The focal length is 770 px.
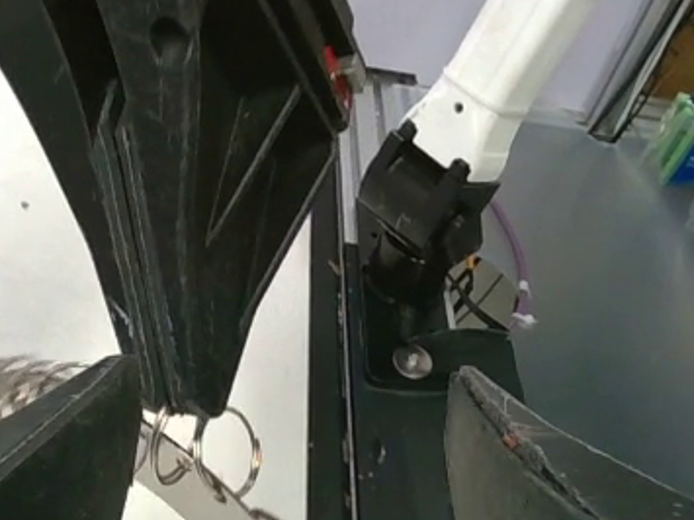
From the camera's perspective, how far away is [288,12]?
169 mm

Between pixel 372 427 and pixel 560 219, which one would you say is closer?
pixel 372 427

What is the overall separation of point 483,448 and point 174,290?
0.259ft

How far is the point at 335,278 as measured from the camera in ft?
2.111

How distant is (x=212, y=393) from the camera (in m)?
0.172

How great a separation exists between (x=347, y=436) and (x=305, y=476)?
0.044m

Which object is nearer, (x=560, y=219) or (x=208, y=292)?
(x=208, y=292)

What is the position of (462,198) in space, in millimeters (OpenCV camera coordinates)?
(77, -41, 525)

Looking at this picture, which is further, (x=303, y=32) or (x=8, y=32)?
(x=303, y=32)

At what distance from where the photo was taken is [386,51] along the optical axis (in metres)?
0.835

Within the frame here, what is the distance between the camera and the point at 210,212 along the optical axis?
16.8cm

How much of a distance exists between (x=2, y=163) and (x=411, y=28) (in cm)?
42.7

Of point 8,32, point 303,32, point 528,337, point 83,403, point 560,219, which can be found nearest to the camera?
point 83,403

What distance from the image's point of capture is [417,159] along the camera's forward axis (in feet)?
1.729

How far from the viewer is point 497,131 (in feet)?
1.676

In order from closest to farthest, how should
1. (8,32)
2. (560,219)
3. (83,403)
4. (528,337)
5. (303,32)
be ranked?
(83,403) < (8,32) < (303,32) < (528,337) < (560,219)

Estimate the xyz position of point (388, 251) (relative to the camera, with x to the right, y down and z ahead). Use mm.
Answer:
(31, -6, 596)

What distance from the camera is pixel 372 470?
1.724 ft

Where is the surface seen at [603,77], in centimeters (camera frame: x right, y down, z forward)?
(27.2, -19.4, 83.5)

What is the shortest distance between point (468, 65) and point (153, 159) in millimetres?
382

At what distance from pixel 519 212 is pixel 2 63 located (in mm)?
633

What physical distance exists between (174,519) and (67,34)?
385 mm

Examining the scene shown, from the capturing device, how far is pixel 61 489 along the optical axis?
0.336ft
